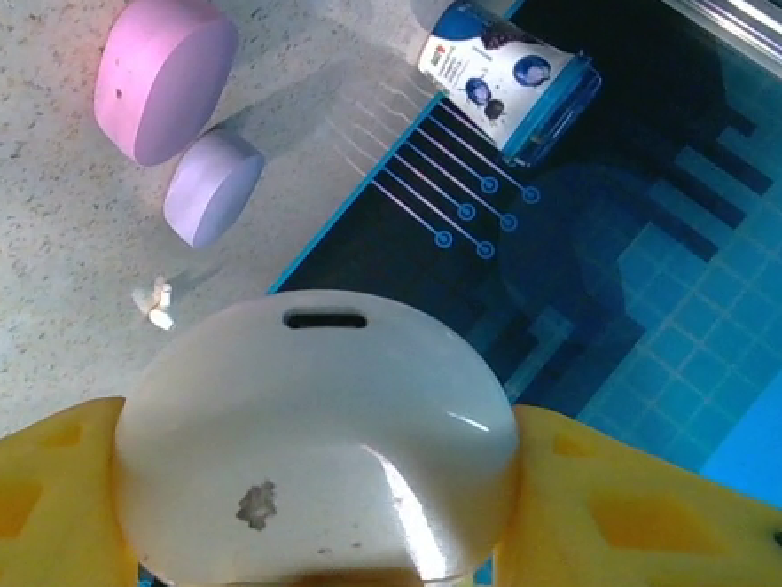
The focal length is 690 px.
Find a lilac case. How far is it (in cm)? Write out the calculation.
Pixel: (213, 187)
Endpoints: (175, 231), (245, 141)
Size in the image = √((245 − 175)² + (231 − 141)²) = 114 px
True size ≈ 5.3 cm
Depth = focal length × true size ÷ size in the image = 690 × 5.3 ÷ 114 = 32.1 cm
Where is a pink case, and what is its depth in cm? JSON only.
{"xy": [167, 75], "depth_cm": 20.3}
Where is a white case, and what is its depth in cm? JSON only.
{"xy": [316, 438], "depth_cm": 7.1}
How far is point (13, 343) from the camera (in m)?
0.298
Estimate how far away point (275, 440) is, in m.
0.070
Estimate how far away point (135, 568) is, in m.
0.082
